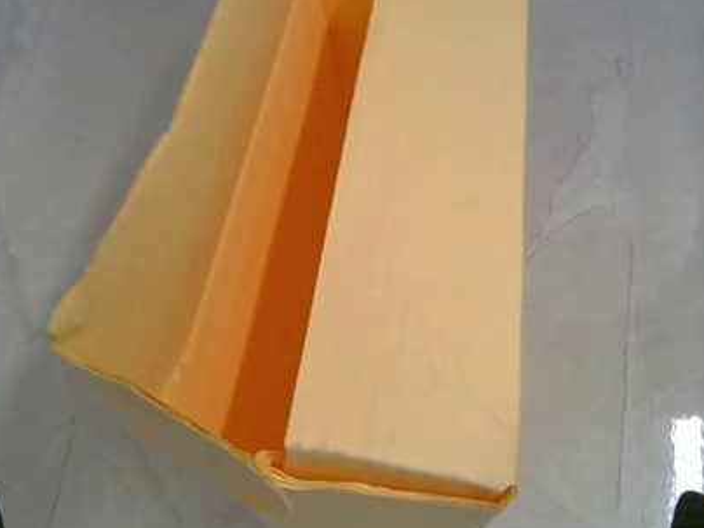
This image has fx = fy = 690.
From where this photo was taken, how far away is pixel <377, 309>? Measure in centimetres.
12.5 centimetres
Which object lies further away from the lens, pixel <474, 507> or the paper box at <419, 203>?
the paper box at <419, 203>
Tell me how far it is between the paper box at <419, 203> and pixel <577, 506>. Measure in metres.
0.121 metres
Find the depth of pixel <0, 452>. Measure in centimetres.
21.5 centimetres
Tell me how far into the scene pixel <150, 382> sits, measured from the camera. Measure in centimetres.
11.3 centimetres
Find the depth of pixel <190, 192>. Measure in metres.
0.119 metres
